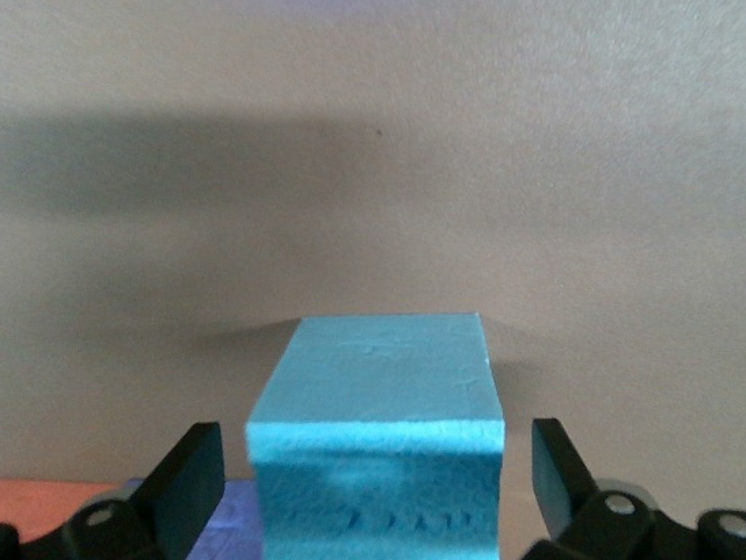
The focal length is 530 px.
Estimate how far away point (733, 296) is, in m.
0.174
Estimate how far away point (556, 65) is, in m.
0.156
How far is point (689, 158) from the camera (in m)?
0.162
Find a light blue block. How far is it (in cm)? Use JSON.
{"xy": [375, 424], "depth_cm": 11.6}
